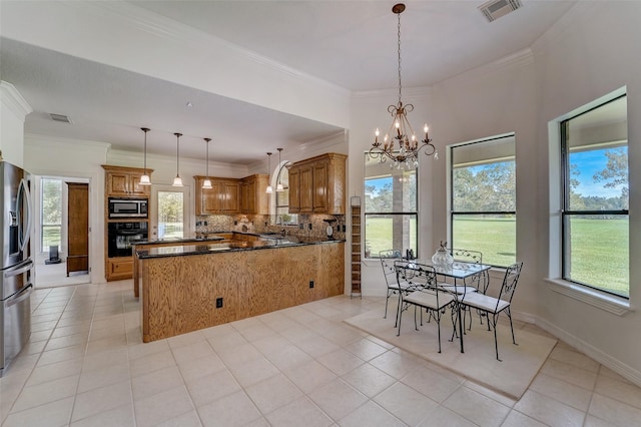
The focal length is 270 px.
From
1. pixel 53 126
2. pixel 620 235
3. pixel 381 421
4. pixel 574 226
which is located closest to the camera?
pixel 381 421

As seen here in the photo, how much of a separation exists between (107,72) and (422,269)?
155 inches

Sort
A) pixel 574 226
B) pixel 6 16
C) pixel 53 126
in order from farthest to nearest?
pixel 53 126 → pixel 574 226 → pixel 6 16

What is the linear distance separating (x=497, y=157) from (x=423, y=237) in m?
1.58

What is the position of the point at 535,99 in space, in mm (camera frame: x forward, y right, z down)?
(3420, 2714, -1436)

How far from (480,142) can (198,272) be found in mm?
4365

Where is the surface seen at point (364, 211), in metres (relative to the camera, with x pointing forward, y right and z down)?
(4.74, 0.76, -0.03)

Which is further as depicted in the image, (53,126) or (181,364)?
(53,126)

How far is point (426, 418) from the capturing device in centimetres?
190

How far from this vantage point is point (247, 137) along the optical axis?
17.0ft

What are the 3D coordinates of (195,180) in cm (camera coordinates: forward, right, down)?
(737, -339, -89)

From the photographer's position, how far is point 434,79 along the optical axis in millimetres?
4262

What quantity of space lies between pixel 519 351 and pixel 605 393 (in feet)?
2.15

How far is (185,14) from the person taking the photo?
274cm

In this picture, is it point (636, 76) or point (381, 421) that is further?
point (636, 76)

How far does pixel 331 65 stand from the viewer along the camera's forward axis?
3766 mm

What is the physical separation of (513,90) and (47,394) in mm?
5869

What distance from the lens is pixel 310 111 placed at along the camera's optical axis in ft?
13.6

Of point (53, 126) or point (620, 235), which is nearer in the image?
point (620, 235)

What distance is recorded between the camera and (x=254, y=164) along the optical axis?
7.95m

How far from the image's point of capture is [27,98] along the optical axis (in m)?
3.36

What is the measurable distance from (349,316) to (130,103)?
4075mm

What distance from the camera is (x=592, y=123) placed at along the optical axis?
114 inches
